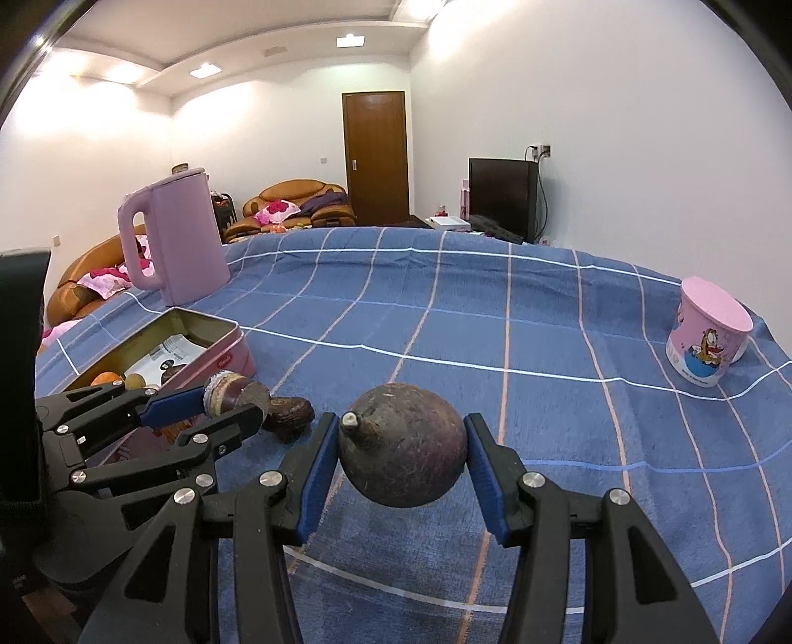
The span of the dark wrinkled purple-brown fruit at 402,441 from edge to edge is 0.044 m.
The camera sees the dark wrinkled purple-brown fruit at 402,441 at a depth of 0.091 m.
